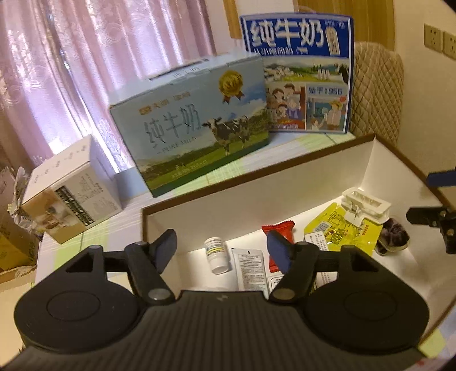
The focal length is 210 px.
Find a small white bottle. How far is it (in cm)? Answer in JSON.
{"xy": [216, 252], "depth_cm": 27.6}
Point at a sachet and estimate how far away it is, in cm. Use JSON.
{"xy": [251, 265], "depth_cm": 26.2}
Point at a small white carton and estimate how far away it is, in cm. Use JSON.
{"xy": [68, 191], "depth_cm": 31.0}
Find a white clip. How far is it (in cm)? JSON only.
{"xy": [364, 204], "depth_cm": 25.4}
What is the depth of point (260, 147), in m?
0.46
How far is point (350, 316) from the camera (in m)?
0.04
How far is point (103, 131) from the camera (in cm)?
117.1
